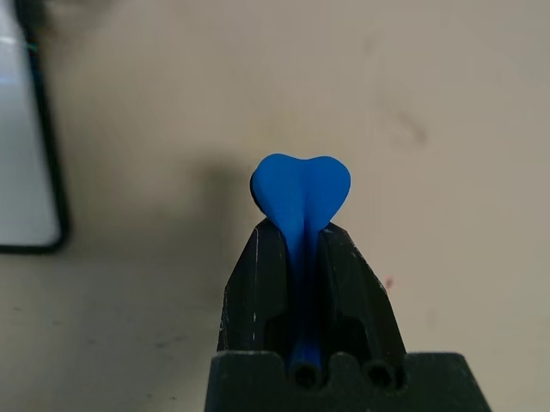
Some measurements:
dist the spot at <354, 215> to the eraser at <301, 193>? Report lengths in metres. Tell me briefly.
My estimate is 0.057 metres.
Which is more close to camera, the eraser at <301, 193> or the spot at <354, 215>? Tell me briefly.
Looks like the eraser at <301, 193>.
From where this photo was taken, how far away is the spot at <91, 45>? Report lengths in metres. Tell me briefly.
0.158 metres from the camera.
